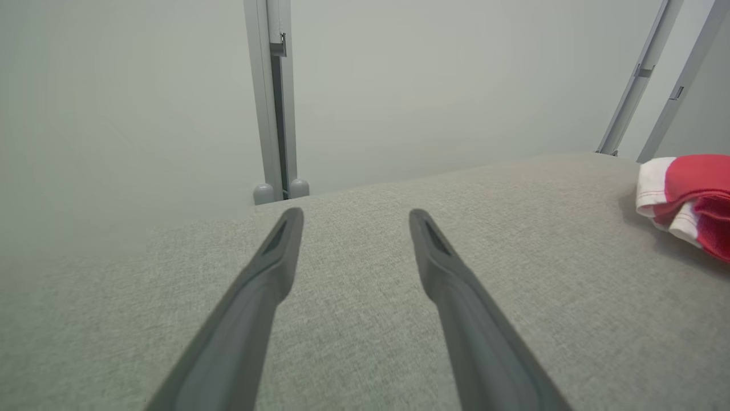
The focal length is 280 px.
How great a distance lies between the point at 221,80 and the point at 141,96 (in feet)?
0.375

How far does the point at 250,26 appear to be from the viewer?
41.7cm

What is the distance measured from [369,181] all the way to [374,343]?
0.519 meters

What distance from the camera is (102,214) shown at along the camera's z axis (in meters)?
0.447

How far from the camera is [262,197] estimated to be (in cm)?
54.5

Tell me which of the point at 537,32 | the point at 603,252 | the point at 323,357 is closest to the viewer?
the point at 323,357

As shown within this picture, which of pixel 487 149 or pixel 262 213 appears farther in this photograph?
pixel 487 149

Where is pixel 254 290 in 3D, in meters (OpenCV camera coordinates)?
(-0.028, 0.023, 0.070)

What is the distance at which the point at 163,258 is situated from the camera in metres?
0.194

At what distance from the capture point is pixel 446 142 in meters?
0.678

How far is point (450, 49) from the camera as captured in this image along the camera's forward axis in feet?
1.853

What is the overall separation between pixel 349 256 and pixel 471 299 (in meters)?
0.134

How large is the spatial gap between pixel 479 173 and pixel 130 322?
357 mm

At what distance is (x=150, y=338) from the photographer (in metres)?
0.137

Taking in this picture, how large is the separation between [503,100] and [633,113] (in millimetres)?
519

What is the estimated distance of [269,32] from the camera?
0.436 metres

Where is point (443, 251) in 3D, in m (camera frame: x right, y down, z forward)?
(0.023, 0.016, 0.084)

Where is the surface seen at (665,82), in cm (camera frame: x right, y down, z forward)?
(84.4, -32.8, 74.1)

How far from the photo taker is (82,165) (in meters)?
0.405

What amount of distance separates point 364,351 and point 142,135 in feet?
1.575

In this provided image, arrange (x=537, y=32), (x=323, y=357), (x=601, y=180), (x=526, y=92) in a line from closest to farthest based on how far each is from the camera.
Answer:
1. (x=323, y=357)
2. (x=601, y=180)
3. (x=537, y=32)
4. (x=526, y=92)

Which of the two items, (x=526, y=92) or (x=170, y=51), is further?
(x=526, y=92)
